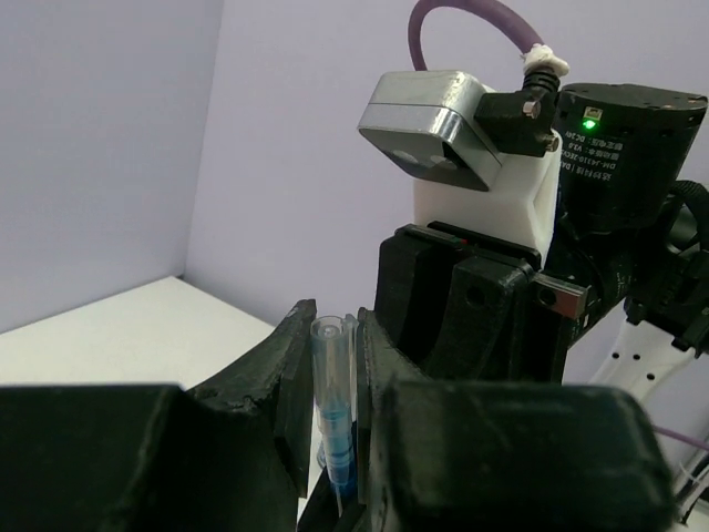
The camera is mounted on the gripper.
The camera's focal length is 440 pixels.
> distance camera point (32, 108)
Around 56 cm.
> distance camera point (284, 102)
Around 78 cm.
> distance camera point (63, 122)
Around 60 cm.
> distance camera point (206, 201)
Around 91 cm.
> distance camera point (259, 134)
Around 82 cm.
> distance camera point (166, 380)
Around 58 cm.
